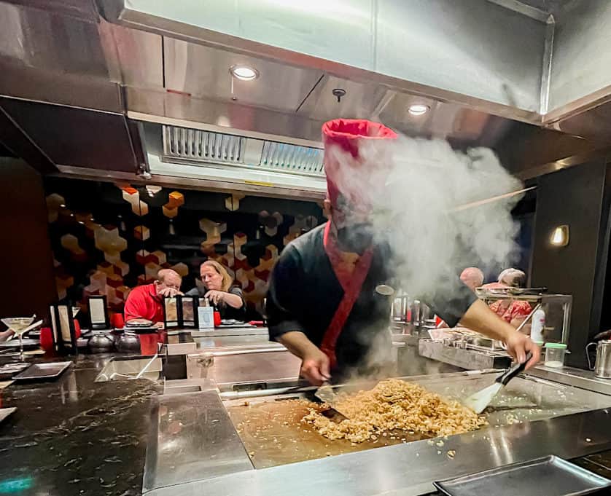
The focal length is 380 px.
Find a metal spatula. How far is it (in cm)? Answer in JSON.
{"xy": [494, 387], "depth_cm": 118.2}
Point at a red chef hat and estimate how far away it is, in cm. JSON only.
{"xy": [351, 158], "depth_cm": 141.5}
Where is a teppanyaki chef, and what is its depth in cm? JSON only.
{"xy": [353, 274], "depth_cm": 156.3}
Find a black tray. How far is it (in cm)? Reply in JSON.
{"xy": [43, 371], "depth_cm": 135.4}
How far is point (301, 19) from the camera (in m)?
1.089
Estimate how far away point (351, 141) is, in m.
1.369
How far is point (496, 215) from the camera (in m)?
1.936
